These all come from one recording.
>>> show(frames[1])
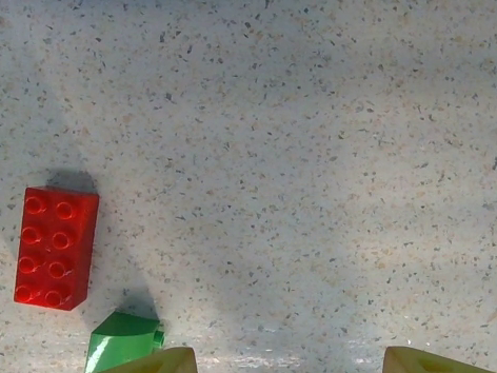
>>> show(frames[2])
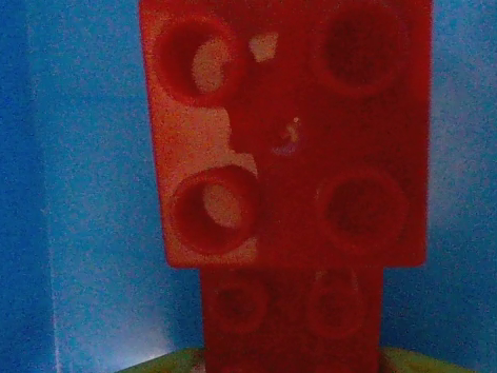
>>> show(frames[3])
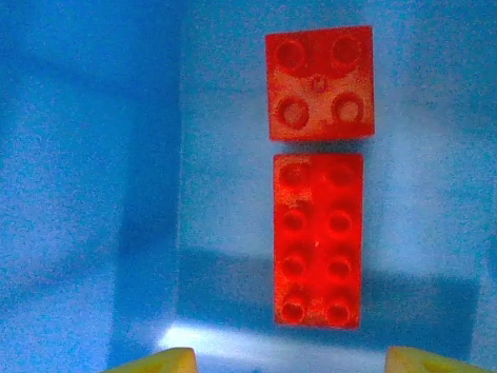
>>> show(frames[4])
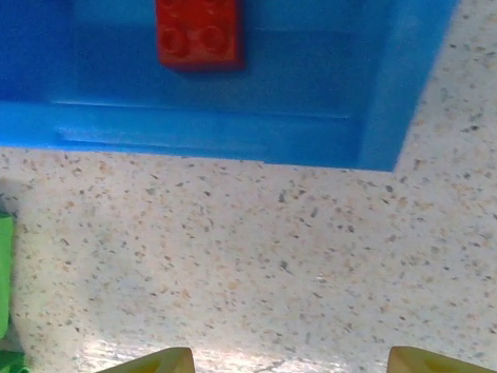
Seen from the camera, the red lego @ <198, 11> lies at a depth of 16 centimetres.
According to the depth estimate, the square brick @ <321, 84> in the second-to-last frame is 12 centimetres from the camera.
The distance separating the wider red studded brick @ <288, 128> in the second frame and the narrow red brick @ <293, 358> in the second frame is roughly 4 centimetres.
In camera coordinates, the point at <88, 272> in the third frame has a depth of 12 centimetres.
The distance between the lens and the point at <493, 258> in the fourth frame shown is 17 centimetres.
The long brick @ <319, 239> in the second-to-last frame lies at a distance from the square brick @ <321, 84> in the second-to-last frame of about 5 centimetres.
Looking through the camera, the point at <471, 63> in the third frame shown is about 15 centimetres away.
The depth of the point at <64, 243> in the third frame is 11 centimetres.
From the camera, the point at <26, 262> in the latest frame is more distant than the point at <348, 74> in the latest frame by 4 centimetres.
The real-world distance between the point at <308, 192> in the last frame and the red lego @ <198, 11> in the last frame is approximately 9 centimetres.
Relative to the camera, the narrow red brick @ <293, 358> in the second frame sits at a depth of 7 centimetres.
